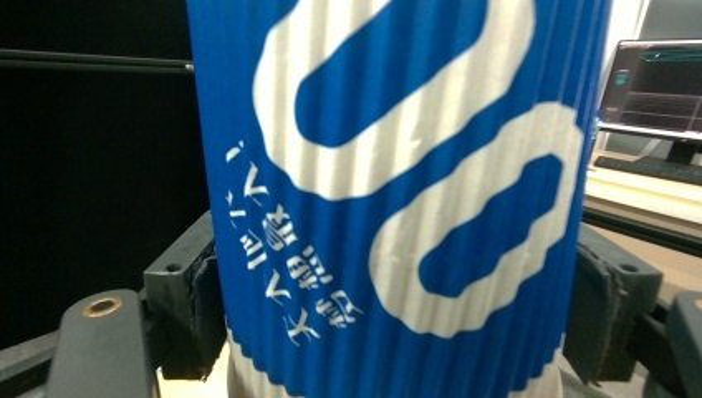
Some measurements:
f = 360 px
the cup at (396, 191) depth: 47 millimeters
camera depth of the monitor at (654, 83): 1414 millimeters
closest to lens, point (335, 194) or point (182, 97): point (335, 194)
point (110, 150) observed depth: 1014 millimeters
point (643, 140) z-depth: 1676 millimeters
